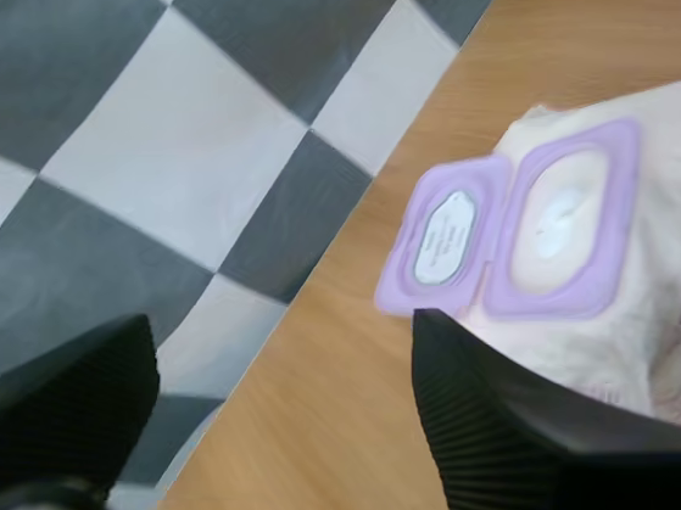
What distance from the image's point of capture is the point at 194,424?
0.388 m

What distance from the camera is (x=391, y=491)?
0.773ft

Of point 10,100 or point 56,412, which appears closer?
point 56,412

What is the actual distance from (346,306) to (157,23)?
0.257 m

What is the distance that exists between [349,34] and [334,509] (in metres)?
0.357

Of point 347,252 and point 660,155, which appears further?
point 347,252

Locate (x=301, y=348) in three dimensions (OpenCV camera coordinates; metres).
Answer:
(-0.026, 0.063, 0.318)

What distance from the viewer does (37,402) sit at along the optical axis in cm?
7.6

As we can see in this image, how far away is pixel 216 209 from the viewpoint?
1.356ft

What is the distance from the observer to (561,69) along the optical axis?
27.1cm

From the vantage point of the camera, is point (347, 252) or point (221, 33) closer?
point (347, 252)

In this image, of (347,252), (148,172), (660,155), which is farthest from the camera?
(148,172)

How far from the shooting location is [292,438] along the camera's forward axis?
0.290 metres

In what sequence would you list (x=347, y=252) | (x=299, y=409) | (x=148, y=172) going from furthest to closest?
(x=148, y=172) > (x=347, y=252) > (x=299, y=409)

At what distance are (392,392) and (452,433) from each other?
17.2cm

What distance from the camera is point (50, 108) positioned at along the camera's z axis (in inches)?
12.75

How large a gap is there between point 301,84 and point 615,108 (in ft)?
0.866

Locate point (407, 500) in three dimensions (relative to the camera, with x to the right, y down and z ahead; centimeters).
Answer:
(3.2, 11.8, 22.8)

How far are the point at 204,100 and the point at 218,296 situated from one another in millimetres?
166

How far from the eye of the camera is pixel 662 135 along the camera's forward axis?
0.688 feet

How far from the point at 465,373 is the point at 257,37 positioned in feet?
1.261

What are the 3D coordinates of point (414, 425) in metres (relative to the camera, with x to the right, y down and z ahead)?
(0.038, 0.087, 0.242)

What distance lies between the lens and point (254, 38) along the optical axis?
39.4 centimetres
